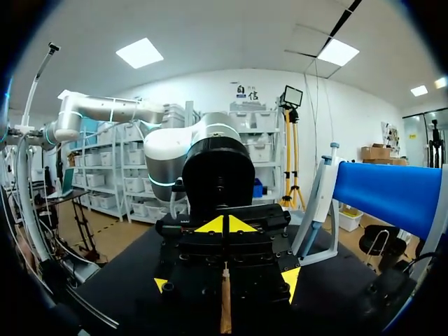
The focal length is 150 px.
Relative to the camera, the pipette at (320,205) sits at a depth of 0.21 metres.
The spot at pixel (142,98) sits 2.38 metres from the camera.
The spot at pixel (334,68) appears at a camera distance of 1.74 metres.
